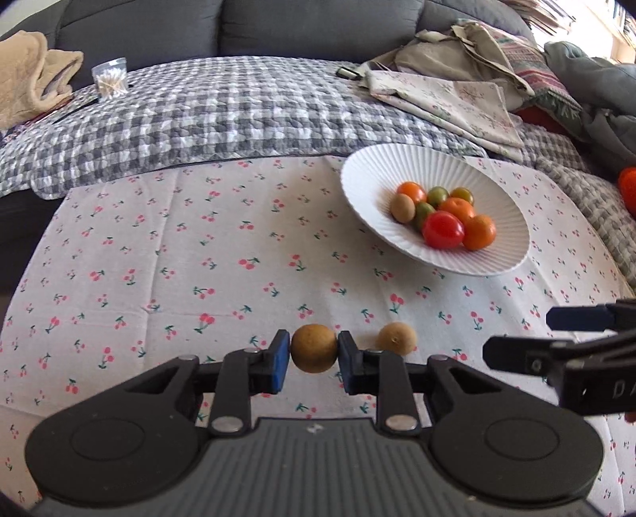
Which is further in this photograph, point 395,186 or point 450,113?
point 450,113

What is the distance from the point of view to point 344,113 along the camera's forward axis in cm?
38.6

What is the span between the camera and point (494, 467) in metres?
0.04

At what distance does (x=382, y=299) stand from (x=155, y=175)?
12.42 inches

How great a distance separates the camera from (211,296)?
232 millimetres

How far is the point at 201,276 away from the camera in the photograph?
0.24 metres

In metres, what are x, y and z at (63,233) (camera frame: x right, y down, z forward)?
(-0.305, -0.042, 0.262)

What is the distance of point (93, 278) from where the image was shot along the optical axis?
228 mm

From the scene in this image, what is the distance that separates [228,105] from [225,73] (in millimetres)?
226

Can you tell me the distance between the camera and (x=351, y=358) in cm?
10.9

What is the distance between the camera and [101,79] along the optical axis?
0.37 m

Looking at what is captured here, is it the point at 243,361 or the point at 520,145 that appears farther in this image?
the point at 520,145

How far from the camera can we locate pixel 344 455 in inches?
2.00

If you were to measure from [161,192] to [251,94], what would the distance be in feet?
0.65

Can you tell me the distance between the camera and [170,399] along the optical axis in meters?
0.07

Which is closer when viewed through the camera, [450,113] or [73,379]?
[73,379]

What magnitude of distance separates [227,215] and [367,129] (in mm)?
236

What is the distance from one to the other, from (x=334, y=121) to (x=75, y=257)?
370 mm

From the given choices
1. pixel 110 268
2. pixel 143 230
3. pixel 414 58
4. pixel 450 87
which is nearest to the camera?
pixel 110 268

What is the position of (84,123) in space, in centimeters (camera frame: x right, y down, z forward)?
(-36.4, -23.0, 32.1)

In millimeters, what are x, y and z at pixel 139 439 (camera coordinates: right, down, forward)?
(-38, 37, 48)

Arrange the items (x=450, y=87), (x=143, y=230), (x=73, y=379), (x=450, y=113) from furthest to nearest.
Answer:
(x=450, y=87), (x=450, y=113), (x=143, y=230), (x=73, y=379)

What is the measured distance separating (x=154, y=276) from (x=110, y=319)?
57 mm
